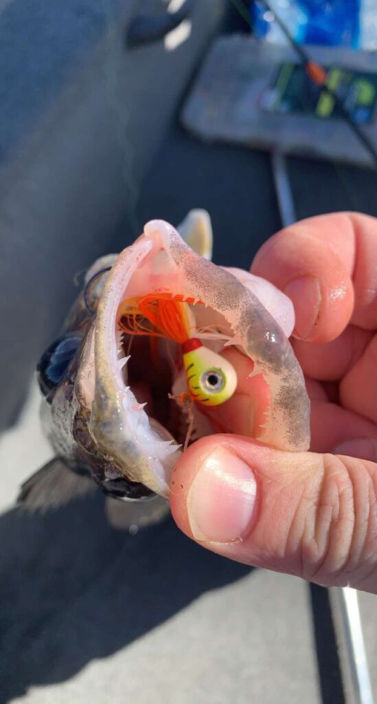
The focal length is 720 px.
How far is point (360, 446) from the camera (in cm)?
16.3
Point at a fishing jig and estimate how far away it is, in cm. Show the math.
Pixel: (185, 333)
Endpoints: (140, 298), (230, 397)
Apparent size = sqrt((230 - 140)^2 + (397 - 298)^2) = 134 px
Physical size: about 2.5 cm
Distance = focal length * physical size / apparent size = 720 * 2.5 / 134 = 13.4 cm
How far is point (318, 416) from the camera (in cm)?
17.9
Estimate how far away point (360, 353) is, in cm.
18.9
